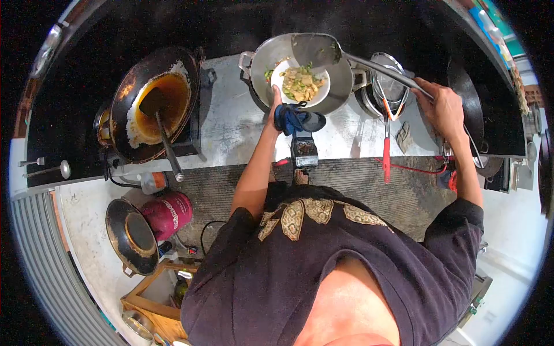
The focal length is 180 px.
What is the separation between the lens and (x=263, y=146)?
43.3cm

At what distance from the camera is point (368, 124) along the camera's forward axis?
30.80 inches

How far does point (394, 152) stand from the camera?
31.09 inches

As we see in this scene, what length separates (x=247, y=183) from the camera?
0.406 meters

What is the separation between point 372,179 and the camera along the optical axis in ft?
4.594

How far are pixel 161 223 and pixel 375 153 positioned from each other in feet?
4.375

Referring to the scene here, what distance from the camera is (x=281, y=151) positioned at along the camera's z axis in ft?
2.625

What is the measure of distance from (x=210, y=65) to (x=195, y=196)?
94.2 centimetres

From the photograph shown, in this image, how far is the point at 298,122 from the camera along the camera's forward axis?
415 millimetres

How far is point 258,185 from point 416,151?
929mm

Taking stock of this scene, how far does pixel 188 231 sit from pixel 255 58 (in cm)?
134.4

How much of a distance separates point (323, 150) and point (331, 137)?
7.1 cm

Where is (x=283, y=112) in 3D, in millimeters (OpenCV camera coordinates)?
(6, -151, 415)

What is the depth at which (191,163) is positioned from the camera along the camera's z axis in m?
0.730

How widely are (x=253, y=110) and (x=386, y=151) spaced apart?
0.602 meters

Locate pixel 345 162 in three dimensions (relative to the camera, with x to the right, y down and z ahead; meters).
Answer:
(0.532, -0.095, 1.400)

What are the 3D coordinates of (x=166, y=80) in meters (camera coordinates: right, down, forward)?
(-0.454, -0.369, 0.520)

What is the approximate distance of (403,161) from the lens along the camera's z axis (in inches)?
53.98
